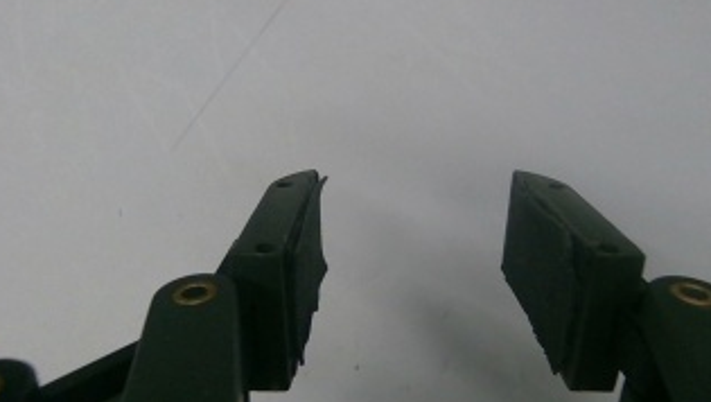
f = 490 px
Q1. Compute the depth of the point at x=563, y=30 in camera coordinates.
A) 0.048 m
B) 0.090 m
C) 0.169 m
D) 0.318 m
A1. C) 0.169 m

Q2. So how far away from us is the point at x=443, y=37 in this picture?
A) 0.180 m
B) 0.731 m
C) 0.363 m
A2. A) 0.180 m

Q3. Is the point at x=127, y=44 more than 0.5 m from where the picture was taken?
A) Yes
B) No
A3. B) No

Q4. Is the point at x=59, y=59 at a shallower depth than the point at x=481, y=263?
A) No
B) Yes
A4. A) No

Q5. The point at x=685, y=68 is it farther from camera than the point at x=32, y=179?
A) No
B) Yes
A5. A) No

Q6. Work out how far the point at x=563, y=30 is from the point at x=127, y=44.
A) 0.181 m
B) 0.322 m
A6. A) 0.181 m

